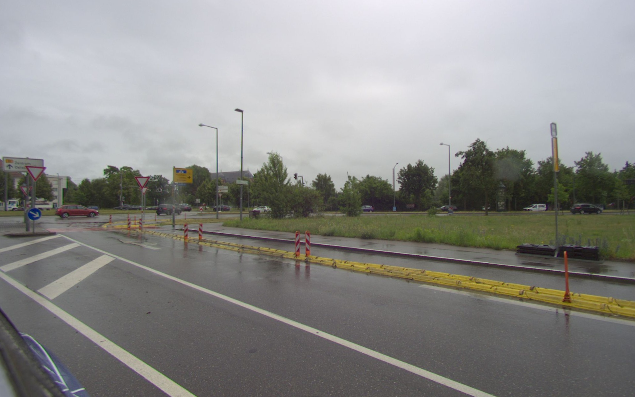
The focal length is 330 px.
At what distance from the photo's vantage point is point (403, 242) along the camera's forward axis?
12.6m

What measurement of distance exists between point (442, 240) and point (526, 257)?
312 centimetres

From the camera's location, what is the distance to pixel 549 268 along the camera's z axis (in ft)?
28.6

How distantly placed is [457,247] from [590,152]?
83.8 metres

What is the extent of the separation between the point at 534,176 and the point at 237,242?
232ft

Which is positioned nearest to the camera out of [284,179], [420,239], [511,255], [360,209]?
[511,255]

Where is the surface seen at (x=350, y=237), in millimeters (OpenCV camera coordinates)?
(1643, 1706, 14417)

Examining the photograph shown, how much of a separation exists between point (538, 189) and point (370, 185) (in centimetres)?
3703

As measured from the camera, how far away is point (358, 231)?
53.2ft

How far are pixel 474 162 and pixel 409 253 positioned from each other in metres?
40.0

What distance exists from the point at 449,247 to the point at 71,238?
1696 cm

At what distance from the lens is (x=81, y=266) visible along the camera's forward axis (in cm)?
816

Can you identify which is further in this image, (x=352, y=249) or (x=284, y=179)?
(x=284, y=179)

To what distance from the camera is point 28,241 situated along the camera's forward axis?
14.8 meters

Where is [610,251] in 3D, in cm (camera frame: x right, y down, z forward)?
(766, 135, 847)

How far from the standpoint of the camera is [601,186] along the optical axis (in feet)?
234

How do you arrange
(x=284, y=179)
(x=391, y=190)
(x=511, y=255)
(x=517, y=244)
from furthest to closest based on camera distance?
(x=391, y=190) → (x=284, y=179) → (x=517, y=244) → (x=511, y=255)

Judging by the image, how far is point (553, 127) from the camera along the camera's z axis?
8586 mm

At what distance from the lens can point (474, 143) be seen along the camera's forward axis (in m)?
46.4

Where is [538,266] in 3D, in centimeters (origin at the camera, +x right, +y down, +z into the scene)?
(604, 178, 880)

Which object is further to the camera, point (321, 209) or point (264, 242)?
point (321, 209)

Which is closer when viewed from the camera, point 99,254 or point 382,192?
point 99,254

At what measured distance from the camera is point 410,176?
69.9 meters
